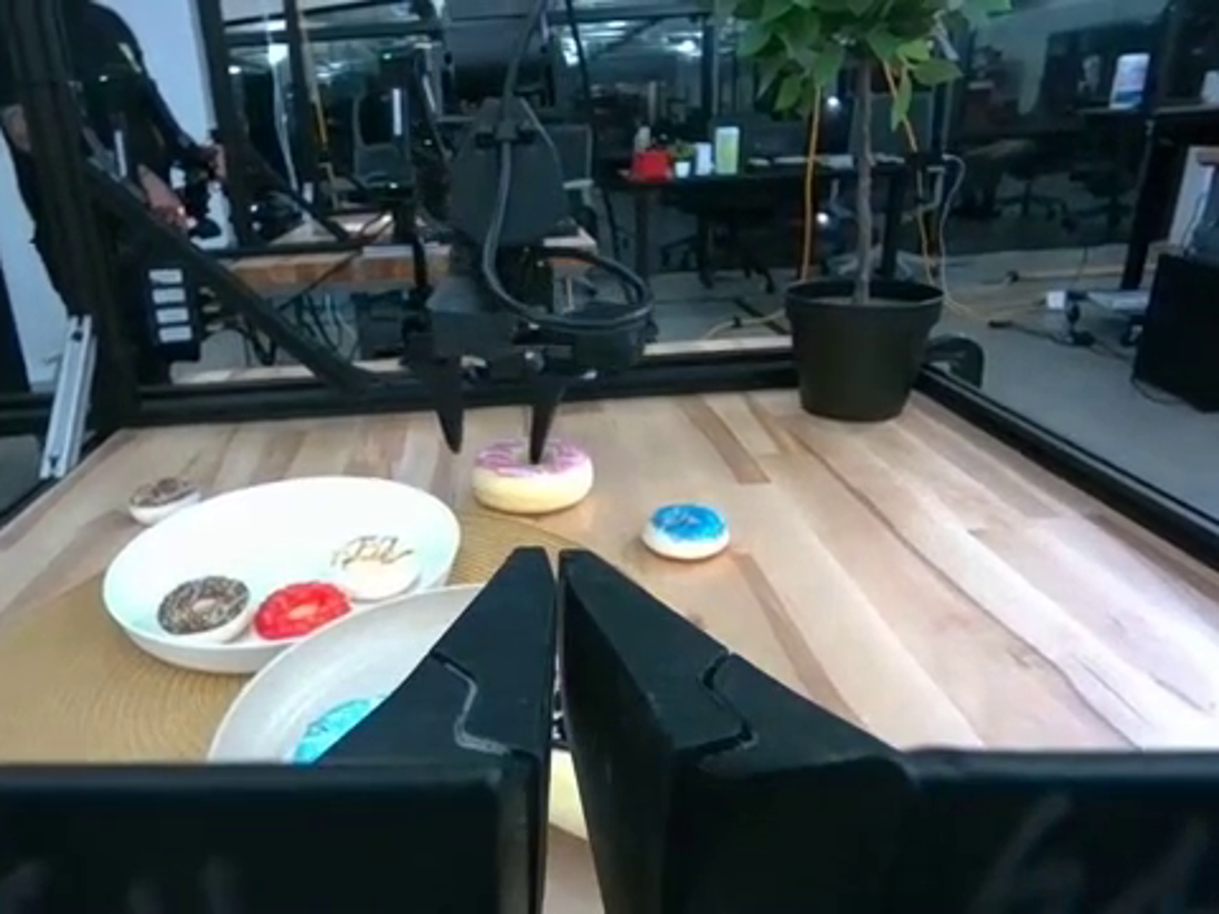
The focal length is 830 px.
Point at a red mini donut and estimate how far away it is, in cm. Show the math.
Pixel: (308, 605)
Edge pixels: (258, 629), (338, 589)
Size in the image = sqrt((338 - 258)^2 + (629 - 589)^2) = 89 px
Physical size: about 4.3 cm
Depth = focal length * physical size / size in the image = 830 * 4.3 / 89 = 40.1 cm
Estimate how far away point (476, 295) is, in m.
0.48
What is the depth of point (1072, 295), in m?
4.08
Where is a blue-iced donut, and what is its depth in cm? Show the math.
Pixel: (686, 531)
Edge pixels: (643, 531), (727, 531)
Size in the image = 727 - 643 = 84 px
Physical size: about 4.7 cm
Depth = focal length * physical size / size in the image = 830 * 4.7 / 84 = 46.4 cm
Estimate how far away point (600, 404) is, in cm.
75.3
